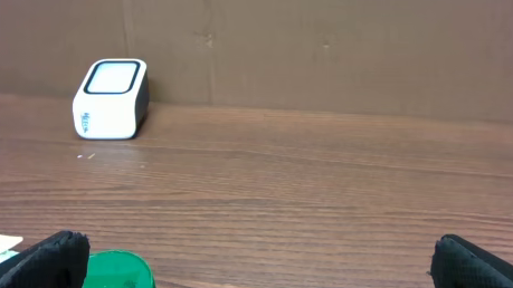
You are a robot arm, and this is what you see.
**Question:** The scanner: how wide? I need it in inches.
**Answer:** 4.1 inches

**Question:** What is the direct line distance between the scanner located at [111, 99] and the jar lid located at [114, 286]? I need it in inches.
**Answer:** 14.1 inches

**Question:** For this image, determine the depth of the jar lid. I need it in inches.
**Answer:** 8.1 inches

